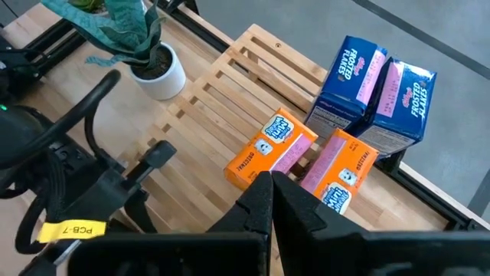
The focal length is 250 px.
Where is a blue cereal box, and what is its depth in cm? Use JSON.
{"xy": [338, 110], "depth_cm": 22.2}
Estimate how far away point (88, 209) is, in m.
0.20
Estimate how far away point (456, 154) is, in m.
1.34
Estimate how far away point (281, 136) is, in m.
0.20
